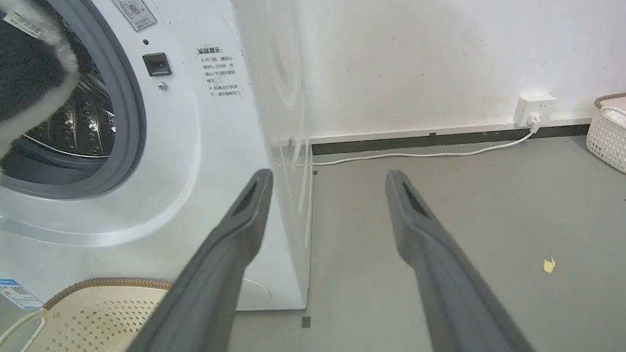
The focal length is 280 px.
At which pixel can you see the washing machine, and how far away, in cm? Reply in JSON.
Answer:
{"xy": [225, 146], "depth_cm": 30.8}

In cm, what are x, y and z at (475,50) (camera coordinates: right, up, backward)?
(44.4, 34.2, -72.7)

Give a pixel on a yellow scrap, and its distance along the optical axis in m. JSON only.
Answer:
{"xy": [549, 266], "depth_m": 0.557}

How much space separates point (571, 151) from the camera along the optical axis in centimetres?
81.5

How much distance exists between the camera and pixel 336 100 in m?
0.841

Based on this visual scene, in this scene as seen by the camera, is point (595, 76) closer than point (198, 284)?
No

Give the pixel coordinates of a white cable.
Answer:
(415,155)

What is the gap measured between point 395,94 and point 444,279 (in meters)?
0.817

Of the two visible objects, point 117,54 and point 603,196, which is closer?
point 117,54

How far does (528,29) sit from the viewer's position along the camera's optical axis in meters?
0.689

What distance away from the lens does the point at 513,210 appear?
2.210ft

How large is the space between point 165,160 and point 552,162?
98.5cm

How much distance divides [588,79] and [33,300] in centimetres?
147.6

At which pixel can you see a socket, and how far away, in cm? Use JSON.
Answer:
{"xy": [533, 108], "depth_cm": 79.7}

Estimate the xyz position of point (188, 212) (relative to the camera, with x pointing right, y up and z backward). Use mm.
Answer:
(-162, -47, -374)

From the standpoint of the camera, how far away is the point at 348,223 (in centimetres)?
71.4

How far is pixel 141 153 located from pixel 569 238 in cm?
83.5

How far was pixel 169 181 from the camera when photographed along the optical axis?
1.207ft

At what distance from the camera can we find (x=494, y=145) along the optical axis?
2.834 ft

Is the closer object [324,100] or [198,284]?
[198,284]

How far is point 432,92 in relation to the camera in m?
0.802
